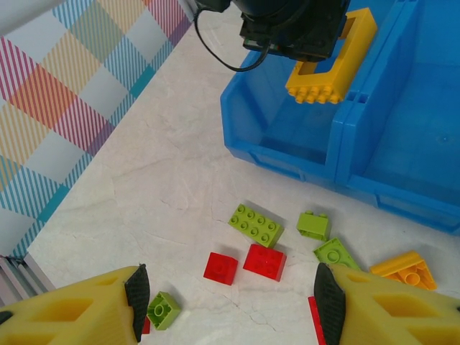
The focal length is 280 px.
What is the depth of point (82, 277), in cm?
45.3
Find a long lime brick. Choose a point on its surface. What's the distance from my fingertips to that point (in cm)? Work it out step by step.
Where the fingertips would meet: at (231, 279), depth ≈ 9.3 cm
Long lime brick: at (255, 225), depth ≈ 35.1 cm
Ahead = object depth - fingertip depth = 35.1 - 9.3 = 25.8 cm
Right of the fingertips ≈ 3.4 cm
Down from the fingertips ≈ 2.9 cm
Distance = √(ahead² + right² + down²) = √(25.8² + 3.4² + 2.9²) = 26.2 cm
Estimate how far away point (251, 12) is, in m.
0.217
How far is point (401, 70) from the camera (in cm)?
32.9
